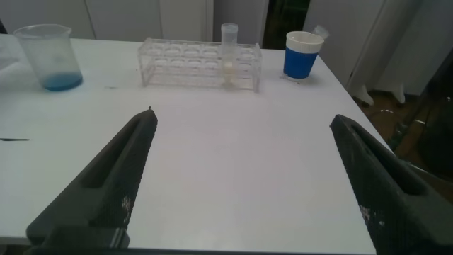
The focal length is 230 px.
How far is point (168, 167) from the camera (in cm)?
31.6
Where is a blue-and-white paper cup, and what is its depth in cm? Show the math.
Position in the image: (304, 42)
Edge pixels: (301, 78), (305, 32)
Span in the image = √((305 − 301)² + (78 − 32)²) = 46 px
Real span ≈ 10.0 cm
Depth = focal length × real span ÷ span in the image = 230 × 10.0 ÷ 46 = 50.0 cm
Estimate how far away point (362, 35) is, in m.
1.39
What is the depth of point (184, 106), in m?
0.42
